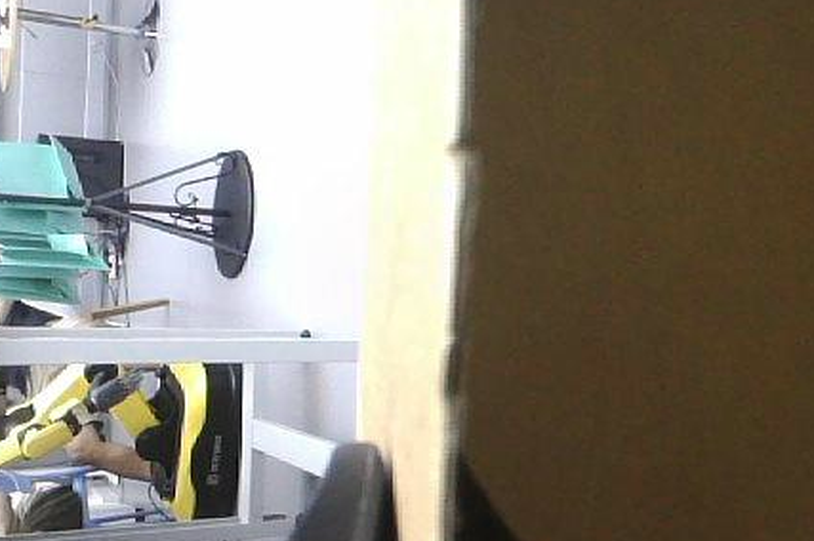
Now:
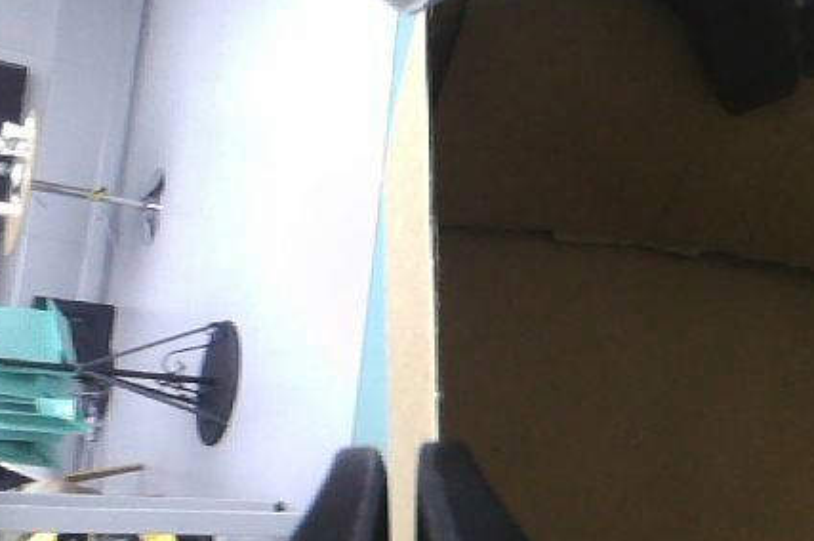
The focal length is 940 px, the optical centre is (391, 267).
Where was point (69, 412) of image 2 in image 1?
[82, 247]
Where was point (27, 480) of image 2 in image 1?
[53, 318]
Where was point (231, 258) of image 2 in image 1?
[237, 81]
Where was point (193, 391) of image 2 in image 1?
[208, 224]
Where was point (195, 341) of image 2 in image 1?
[205, 172]
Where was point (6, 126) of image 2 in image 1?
out of view
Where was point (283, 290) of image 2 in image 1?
[293, 111]
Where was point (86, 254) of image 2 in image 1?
[87, 87]
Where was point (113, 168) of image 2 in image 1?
out of view
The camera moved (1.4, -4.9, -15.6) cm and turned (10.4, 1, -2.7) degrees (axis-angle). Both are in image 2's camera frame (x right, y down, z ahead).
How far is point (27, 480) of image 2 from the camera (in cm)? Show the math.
Same point in image 1: (53, 318)
Lens distortion: small
With the camera's turn undone = (53, 318) rotated by (-10.4, -1, 2.7) degrees = (19, 476)
Parallax in x = 19 − 27 = -8 px, too small to triangulate
Depth ≈ 418.1 cm
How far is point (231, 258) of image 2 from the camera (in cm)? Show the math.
Same point in image 1: (237, 81)
Lens distortion: small
With the camera's turn undone = (237, 81) rotated by (-10.4, -1, 2.7) degrees = (228, 246)
Parallax in y = 246 − 258 = -12 px
Pixels from centre = 246 − 267 = -21 px
Depth = (focal length × move down − pixels from centre × move ahead) / parallax = (940 × (-4.9) − (-21) × (-15.6)) / (-12) = (-4606 − 327.6) / (-12) = -4933.6 / (-12) = 411.1 cm
